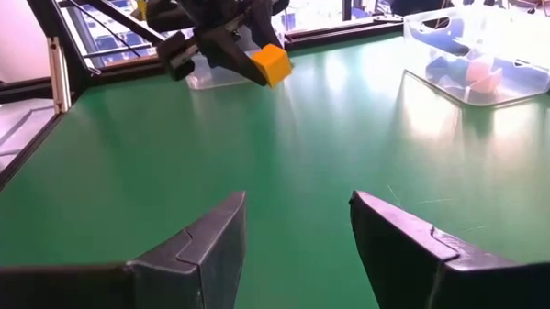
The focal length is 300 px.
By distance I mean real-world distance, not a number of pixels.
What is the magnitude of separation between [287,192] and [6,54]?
3.90m

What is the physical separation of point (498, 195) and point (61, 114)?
2.151ft

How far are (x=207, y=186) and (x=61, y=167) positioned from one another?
21.8cm

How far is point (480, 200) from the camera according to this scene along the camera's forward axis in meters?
0.27

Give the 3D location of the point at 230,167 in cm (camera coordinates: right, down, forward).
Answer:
(-5.2, 1.5, 35.0)

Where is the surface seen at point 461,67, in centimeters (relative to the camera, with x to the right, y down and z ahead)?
(24.8, -11.6, 39.7)

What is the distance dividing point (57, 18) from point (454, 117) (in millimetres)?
695

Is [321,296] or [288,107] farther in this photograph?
[288,107]

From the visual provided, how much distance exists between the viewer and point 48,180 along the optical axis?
370 mm

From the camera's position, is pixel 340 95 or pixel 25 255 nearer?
pixel 25 255

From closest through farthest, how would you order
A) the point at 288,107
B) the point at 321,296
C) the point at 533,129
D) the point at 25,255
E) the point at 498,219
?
the point at 321,296
the point at 498,219
the point at 25,255
the point at 533,129
the point at 288,107

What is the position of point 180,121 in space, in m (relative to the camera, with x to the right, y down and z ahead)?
(-0.145, -0.051, 0.462)

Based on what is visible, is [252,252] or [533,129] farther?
[533,129]

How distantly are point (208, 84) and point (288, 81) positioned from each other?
148 millimetres

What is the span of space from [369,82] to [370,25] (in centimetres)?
31.5

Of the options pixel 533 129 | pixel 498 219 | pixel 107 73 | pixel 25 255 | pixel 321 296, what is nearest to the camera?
pixel 321 296

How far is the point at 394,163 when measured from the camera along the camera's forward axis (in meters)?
0.32

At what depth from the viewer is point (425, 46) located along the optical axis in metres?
0.46

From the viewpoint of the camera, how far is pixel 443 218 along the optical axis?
0.841 ft

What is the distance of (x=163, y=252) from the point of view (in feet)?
0.21

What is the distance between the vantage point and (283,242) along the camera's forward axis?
0.26 metres

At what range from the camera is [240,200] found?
0.10 meters

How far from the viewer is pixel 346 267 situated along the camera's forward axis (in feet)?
0.75
